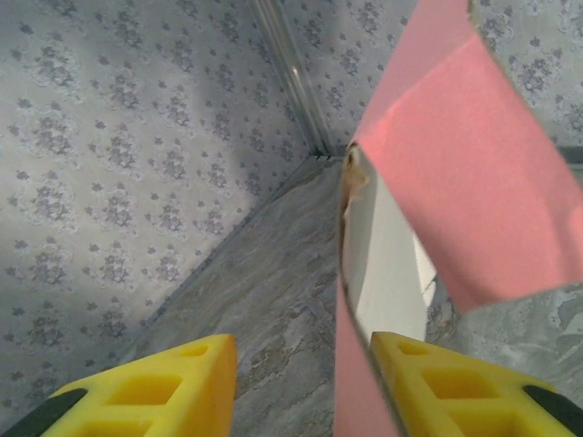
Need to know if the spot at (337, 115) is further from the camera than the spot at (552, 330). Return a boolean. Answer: true
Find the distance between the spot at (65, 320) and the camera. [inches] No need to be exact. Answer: approximately 19 inches
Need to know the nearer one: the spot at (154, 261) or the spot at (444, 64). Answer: the spot at (444, 64)
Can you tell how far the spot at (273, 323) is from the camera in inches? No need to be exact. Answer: approximately 19 inches
